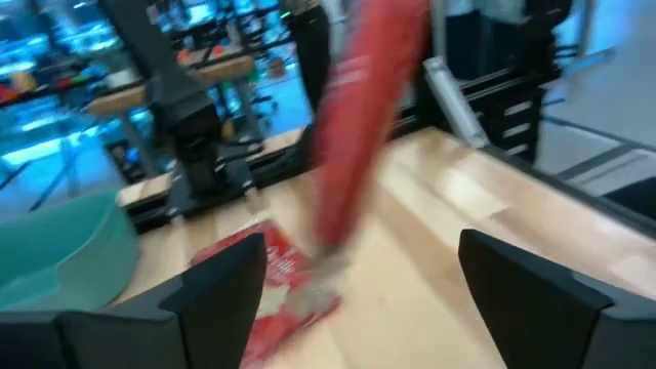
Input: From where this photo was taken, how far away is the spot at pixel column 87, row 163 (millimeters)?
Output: 3081 mm.
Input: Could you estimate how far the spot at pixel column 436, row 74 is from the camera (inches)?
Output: 20.4 in.
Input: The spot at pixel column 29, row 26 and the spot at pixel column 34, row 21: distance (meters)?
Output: 0.064 m.
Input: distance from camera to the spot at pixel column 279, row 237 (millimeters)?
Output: 372 mm.
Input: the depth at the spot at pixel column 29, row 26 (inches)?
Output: 115.1 in.
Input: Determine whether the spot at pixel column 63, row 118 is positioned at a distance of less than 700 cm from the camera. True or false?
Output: True.
